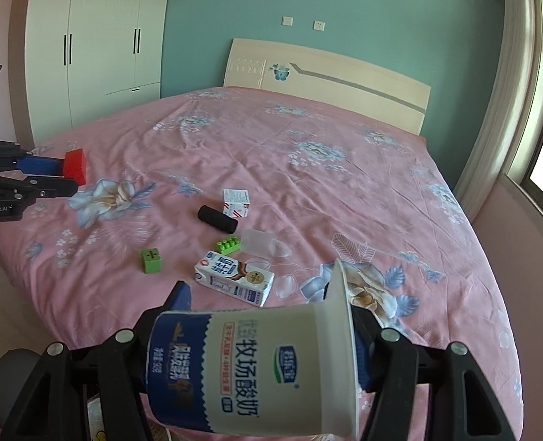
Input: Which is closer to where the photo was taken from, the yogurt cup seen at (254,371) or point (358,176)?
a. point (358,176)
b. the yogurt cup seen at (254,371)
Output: b. the yogurt cup seen at (254,371)
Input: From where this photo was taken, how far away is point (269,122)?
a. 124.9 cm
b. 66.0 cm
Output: a. 124.9 cm
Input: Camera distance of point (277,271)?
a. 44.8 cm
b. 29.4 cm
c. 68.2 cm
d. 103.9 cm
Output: a. 44.8 cm
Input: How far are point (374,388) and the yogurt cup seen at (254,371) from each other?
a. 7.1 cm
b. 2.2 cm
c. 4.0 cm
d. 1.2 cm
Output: c. 4.0 cm
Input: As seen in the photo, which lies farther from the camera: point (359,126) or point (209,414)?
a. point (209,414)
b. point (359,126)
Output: b. point (359,126)
